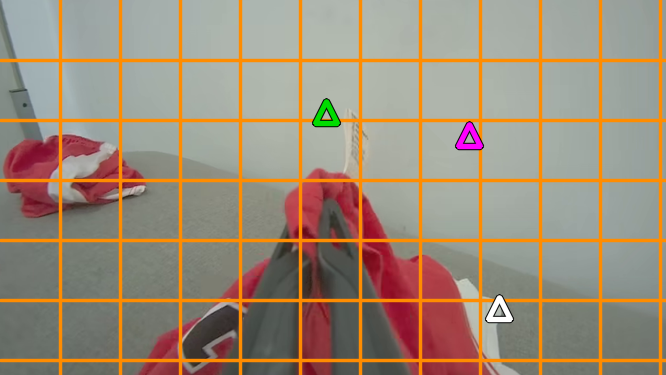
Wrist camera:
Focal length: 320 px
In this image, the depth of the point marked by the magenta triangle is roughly nineteen inches.
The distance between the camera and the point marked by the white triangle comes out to eleven inches.
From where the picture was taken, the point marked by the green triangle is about twenty-three inches away.
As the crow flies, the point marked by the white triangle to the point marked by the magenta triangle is eleven inches.
